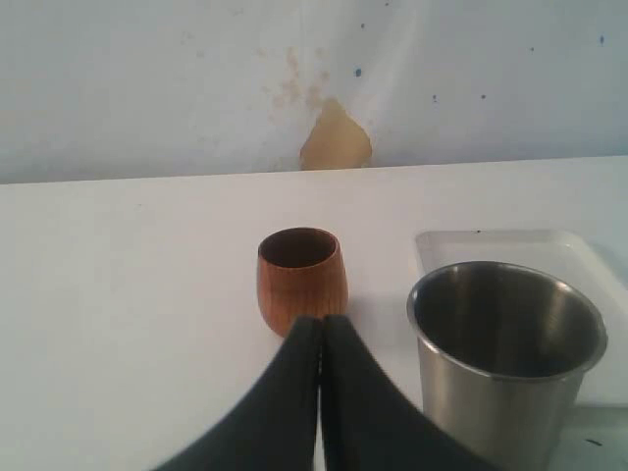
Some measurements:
Operator: Can you tell how far the steel tumbler @ x=505, y=362 is from the camera? Round it.
Robot: 33 cm
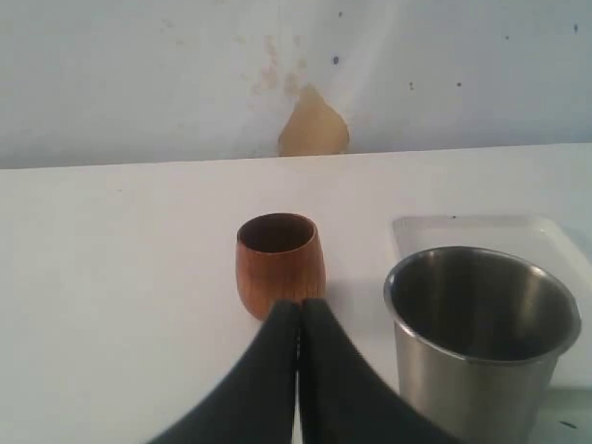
Operator: Can you tell how far the brown cup @ x=280, y=262 is from the camera? Round it.
Robot: 35 cm
